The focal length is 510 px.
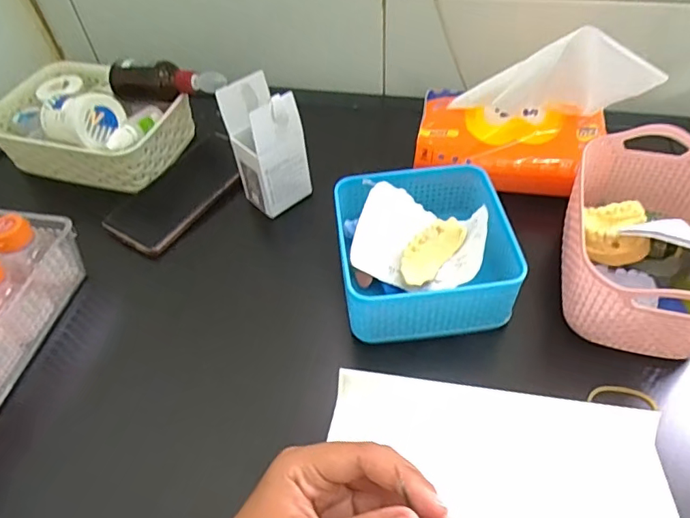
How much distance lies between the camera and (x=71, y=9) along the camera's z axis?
2.063 ft

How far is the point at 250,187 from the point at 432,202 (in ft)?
0.572

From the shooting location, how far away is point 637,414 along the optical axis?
1.138 feet

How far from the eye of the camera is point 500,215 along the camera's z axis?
397 mm

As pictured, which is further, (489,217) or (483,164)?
(483,164)

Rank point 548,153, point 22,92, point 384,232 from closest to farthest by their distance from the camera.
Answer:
point 384,232, point 548,153, point 22,92

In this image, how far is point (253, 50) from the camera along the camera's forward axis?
2.320 feet

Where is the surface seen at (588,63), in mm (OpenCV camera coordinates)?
(195, -157, 407)

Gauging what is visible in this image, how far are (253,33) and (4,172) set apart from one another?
35.6cm

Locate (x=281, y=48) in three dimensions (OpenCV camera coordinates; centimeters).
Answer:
(-9.1, -30.2, 72.7)

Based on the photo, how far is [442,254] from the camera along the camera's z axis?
400 millimetres

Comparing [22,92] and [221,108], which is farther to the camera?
[22,92]

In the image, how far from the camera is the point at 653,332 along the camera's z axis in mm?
351

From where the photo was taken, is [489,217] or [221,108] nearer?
[489,217]

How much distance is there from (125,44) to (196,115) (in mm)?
198

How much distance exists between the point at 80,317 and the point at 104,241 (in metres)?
0.073

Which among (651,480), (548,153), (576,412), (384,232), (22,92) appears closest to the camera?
(651,480)

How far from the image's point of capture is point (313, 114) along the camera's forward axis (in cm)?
55.5

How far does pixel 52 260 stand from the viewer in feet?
1.347

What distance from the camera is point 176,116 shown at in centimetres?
53.5

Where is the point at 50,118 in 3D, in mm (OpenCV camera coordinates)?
(-280, -133, 482)

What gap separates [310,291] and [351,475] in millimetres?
342

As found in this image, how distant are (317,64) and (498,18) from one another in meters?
0.314
